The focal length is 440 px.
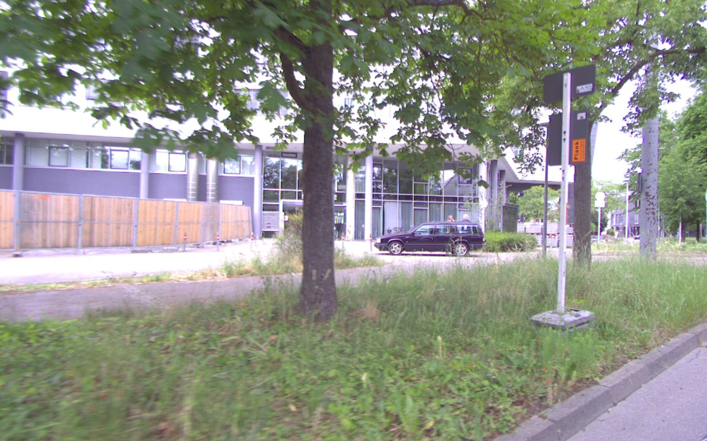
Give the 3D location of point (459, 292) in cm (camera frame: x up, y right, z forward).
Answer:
(-105, 158, 661)

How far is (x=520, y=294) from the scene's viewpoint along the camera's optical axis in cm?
625

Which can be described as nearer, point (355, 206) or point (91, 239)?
point (91, 239)

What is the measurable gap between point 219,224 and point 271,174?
19226mm

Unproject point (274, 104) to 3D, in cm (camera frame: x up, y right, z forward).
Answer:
(80, -56, 320)

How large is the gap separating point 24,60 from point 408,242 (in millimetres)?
17092

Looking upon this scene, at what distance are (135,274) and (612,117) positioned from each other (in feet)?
35.9

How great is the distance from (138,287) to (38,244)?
10.4 m

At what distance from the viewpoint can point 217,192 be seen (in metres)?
31.5

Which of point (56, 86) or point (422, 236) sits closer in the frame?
point (56, 86)

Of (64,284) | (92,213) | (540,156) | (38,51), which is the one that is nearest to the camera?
(38,51)

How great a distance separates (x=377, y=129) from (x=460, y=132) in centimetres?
210

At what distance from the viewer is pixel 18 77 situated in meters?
3.83

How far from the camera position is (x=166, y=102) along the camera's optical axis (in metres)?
2.90

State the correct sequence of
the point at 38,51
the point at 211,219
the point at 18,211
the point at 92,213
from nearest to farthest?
the point at 38,51 < the point at 18,211 < the point at 92,213 < the point at 211,219

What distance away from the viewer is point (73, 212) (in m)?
16.8

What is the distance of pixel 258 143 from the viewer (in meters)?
6.48

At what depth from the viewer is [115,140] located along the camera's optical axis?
29840mm

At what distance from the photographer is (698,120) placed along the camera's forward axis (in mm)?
29519

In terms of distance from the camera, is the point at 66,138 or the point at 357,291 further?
the point at 66,138

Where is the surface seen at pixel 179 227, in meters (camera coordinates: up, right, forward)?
(-0.32, -7.92, 20.26)

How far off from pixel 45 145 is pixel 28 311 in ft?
95.8

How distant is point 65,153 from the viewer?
30138 mm
